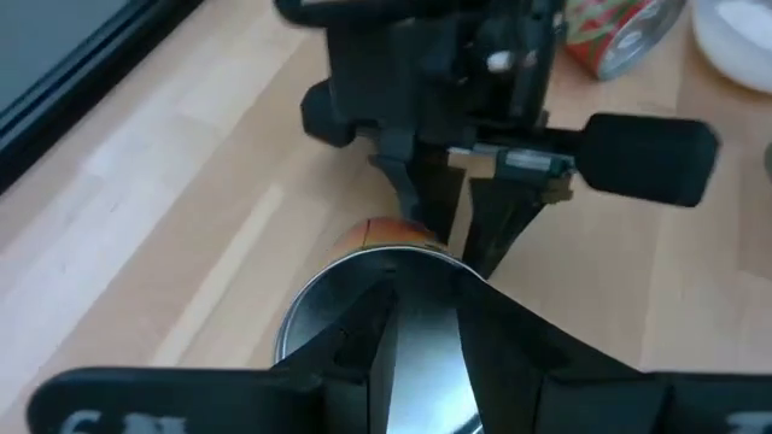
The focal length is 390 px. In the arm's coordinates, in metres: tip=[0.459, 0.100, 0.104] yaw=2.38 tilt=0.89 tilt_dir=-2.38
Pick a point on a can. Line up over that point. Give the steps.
Can: pixel (618, 28)
Going straight down, the gripper lands at: (419, 306)
Gap right in the image ≈ 0.142 m
Gap up in the image ≈ 0.200 m
Image right, in the arm's axes = (cos(yaw), sin(yaw)) = (cos(2.38), sin(2.38)) = (-0.724, 0.690)
Image up, in the arm's axes = (-sin(yaw), cos(yaw)) = (-0.690, -0.724)
Move = gap right × image right + gap up × image up = 0.142 × (-0.724, 0.690) + 0.200 × (-0.690, -0.724) = (-0.241, -0.047) m
New position = tip + move = (0.459, 0.100) + (-0.241, -0.047) = (0.218, 0.053) m
Length of the move = √((-0.241)² + (-0.047)²) = 0.246 m
Already lined up (within 0.02 m)? 0.246 ≥ 0.02, so no
